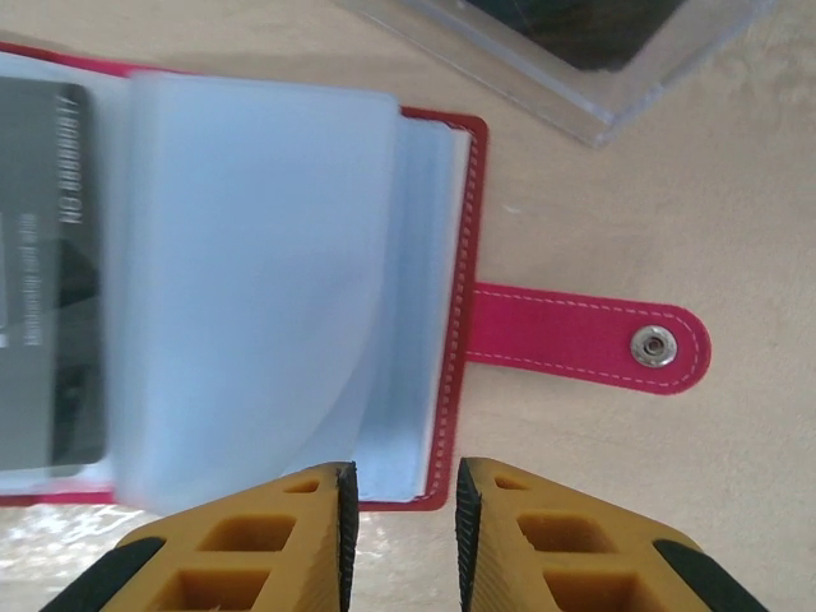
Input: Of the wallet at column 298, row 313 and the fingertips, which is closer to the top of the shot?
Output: the wallet at column 298, row 313
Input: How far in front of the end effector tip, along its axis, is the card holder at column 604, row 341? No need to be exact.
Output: about 4 cm
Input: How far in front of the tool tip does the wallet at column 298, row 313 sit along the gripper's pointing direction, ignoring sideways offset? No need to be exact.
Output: about 3 cm
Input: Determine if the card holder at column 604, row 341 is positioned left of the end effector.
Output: no
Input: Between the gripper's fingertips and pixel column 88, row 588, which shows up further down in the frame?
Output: pixel column 88, row 588
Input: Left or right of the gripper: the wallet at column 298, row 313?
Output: left
